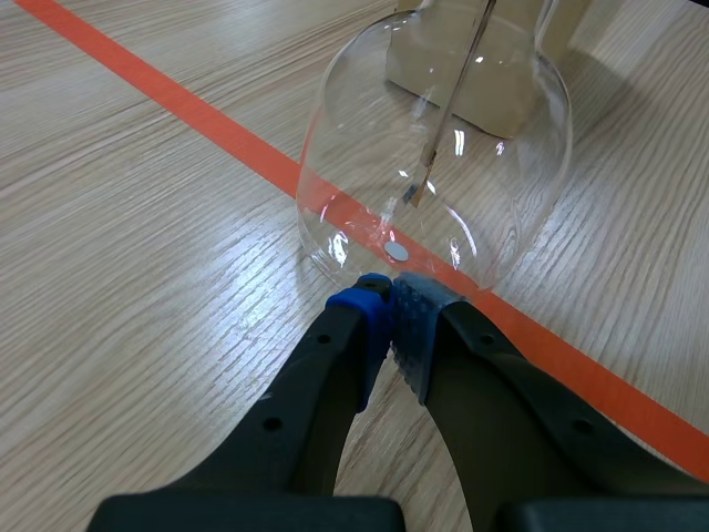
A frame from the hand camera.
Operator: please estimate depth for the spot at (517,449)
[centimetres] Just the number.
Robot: 7.4
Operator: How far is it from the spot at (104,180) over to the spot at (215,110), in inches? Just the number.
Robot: 2.8
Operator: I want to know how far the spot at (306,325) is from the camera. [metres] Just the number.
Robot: 0.170
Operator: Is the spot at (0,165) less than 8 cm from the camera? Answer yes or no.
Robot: No.
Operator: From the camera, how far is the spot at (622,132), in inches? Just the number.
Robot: 11.4
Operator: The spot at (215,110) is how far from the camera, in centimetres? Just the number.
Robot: 23.6
